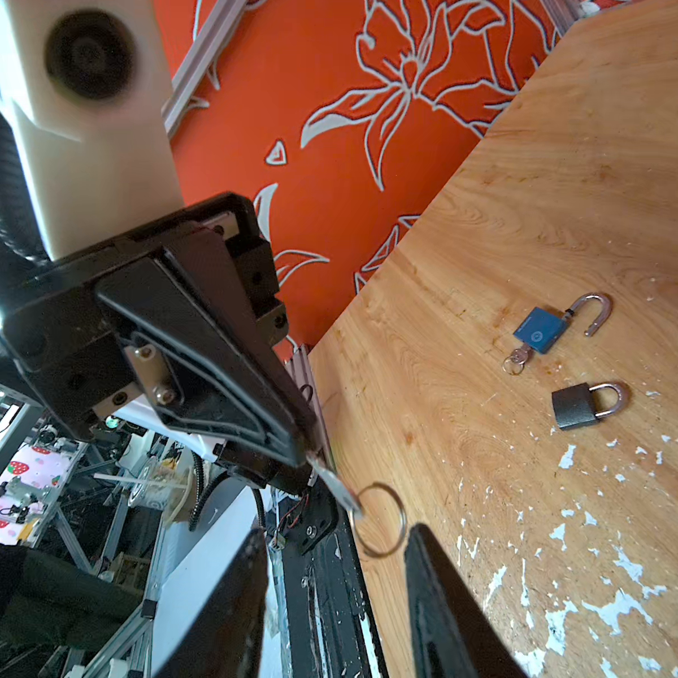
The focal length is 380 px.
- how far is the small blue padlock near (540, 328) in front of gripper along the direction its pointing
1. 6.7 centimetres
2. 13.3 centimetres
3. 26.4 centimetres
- 3
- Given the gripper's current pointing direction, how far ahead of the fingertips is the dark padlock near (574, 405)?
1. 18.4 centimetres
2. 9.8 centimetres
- 1
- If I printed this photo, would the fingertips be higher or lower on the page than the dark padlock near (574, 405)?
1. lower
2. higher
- 1
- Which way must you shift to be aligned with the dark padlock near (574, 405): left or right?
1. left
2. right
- 2
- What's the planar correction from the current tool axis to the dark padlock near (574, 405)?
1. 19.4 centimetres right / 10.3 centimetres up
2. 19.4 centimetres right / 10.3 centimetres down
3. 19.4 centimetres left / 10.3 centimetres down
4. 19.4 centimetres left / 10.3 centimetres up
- 2
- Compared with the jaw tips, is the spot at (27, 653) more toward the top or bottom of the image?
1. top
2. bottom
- 2
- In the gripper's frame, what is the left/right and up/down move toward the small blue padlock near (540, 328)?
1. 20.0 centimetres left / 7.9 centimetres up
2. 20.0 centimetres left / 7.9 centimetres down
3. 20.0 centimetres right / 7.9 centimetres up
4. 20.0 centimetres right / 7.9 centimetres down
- 4
